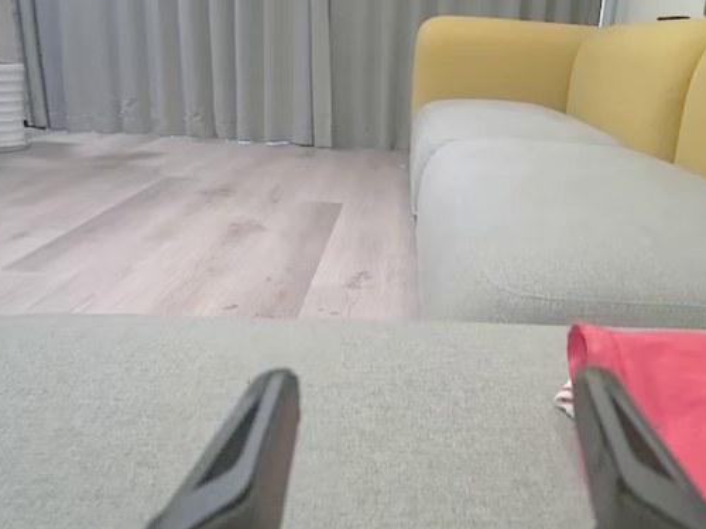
Please tell me the depth of the spot at pixel column 108, row 247 as seen from the camera.
Answer: 1.90 metres
What depth would a depth sensor at the camera report for the spot at pixel column 254, row 303?
Answer: 1.53 metres
From where the camera sits, does the spot at pixel column 253, row 215 lie nearer than the spot at pixel column 459, row 7? Reply YES or NO.
Answer: YES
Check: the spot at pixel column 442, row 219 nearer than 0.5 metres to camera? Reply YES or NO.
Answer: NO
Estimate the camera's range to the spot at pixel column 393, row 302.
Answer: 1.56 metres
what is distance of the spot at pixel column 298, row 158 to the camera
Answer: 3.32 metres
